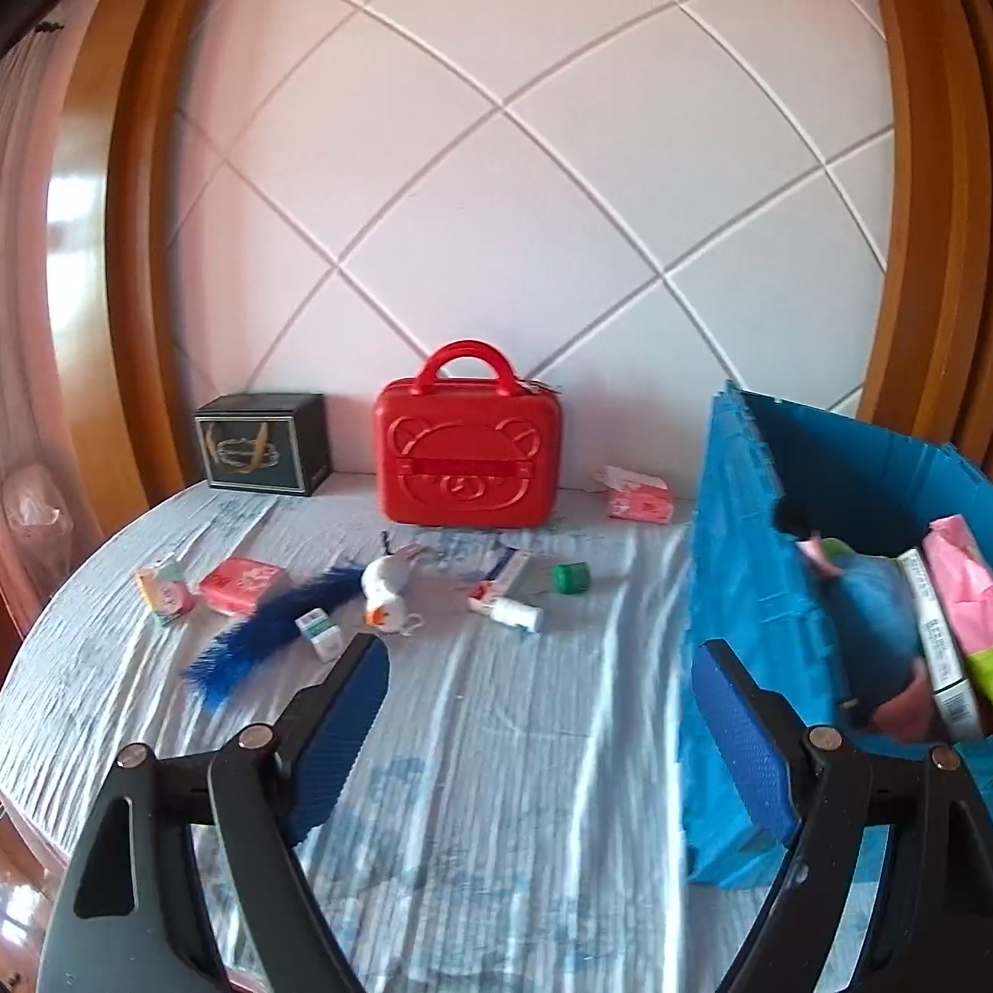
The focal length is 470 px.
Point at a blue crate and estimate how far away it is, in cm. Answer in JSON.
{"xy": [866, 484], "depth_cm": 58.5}
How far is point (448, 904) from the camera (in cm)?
29.3
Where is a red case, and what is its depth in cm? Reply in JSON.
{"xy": [467, 453], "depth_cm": 69.8}
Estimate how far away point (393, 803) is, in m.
0.375
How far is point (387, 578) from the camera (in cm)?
59.4
